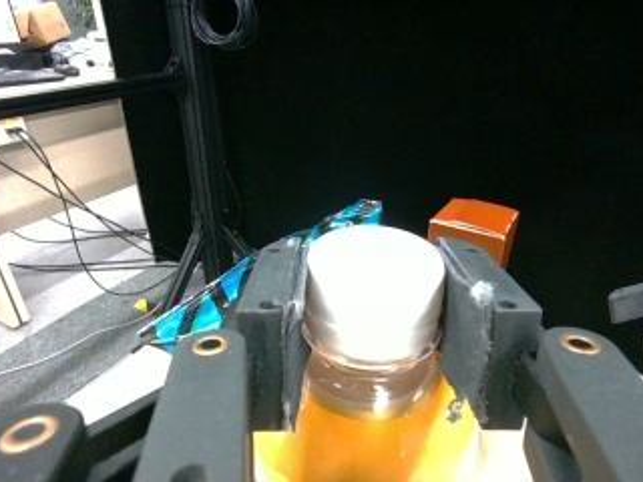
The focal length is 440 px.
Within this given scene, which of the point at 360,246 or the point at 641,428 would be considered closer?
the point at 641,428

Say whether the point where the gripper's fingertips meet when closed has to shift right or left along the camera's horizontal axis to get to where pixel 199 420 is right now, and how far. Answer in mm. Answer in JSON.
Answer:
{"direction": "left", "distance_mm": 28}

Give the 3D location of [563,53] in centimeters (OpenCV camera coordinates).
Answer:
(49.8, -38.7, 87.6)

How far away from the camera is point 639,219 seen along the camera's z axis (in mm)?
933

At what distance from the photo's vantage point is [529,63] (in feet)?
2.992

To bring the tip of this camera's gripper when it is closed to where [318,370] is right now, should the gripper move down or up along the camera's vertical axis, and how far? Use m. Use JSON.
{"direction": "down", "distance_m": 0.019}

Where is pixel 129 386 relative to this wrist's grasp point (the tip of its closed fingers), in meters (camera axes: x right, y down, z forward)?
(-0.198, 0.133, 0.311)

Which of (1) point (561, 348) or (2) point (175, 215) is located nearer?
(1) point (561, 348)

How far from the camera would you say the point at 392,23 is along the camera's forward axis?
3.297 ft

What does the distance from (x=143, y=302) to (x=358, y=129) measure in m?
1.021

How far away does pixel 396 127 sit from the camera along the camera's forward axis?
1.107 metres

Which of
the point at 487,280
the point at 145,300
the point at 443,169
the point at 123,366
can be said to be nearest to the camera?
the point at 487,280

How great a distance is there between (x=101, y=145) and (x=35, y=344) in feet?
2.281

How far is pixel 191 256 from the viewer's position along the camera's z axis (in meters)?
1.447

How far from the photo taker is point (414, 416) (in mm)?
87

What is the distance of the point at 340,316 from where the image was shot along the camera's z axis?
79 mm

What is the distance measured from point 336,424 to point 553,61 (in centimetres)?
102.2

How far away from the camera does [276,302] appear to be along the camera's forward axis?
7.6 cm

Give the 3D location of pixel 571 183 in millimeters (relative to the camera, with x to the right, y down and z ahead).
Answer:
(568, -130, 968)

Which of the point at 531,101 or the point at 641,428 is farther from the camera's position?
the point at 531,101

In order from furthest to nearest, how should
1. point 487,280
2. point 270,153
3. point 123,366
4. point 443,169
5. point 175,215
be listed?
point 175,215, point 270,153, point 443,169, point 123,366, point 487,280

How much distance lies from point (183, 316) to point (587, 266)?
1059mm

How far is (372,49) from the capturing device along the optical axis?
3.448 ft

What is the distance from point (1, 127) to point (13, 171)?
5.13 inches

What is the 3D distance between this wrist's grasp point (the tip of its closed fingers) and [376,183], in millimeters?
1113

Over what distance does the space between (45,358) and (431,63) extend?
1404 millimetres

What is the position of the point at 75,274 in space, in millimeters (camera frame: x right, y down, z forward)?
(-984, 133, 1770)
